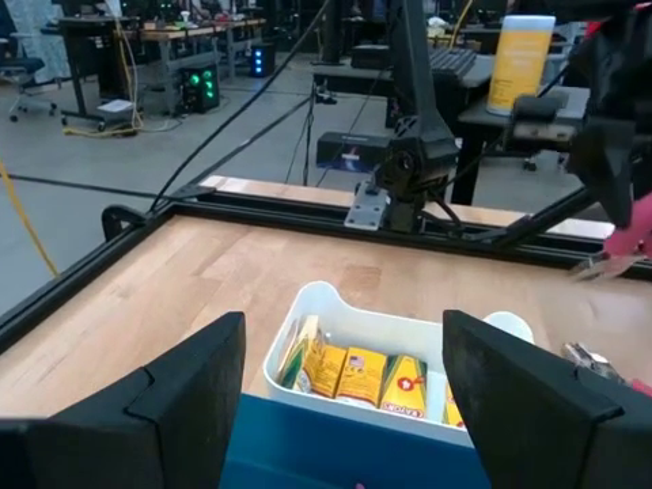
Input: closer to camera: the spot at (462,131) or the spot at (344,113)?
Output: The nearer one is the spot at (462,131).
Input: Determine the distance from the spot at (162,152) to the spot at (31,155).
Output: Roughly 1.01 metres in a straight line.
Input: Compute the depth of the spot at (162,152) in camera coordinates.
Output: The depth is 3.49 metres.
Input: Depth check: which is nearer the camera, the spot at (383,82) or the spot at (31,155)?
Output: The spot at (383,82) is closer.
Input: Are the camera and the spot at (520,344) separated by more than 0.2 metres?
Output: No.
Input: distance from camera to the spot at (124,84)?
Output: I'd estimate 4.13 metres.
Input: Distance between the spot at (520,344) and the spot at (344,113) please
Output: Best guess: 4.01 metres.
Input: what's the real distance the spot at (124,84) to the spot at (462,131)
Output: About 3.98 metres, straight-line.
